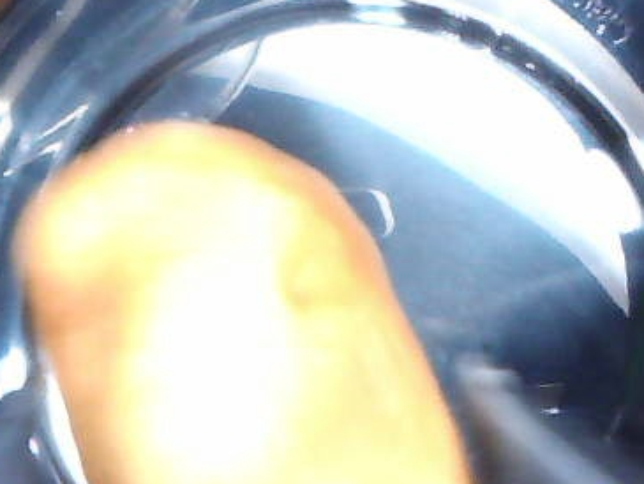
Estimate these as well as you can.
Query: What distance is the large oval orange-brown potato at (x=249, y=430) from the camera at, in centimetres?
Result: Approx. 10.8 cm
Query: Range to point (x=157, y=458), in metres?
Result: Approx. 0.108 m
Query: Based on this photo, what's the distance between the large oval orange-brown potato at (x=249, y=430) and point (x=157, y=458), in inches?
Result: Approx. 0.5 in
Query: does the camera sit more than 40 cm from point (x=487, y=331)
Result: No
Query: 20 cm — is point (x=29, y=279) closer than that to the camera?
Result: Yes
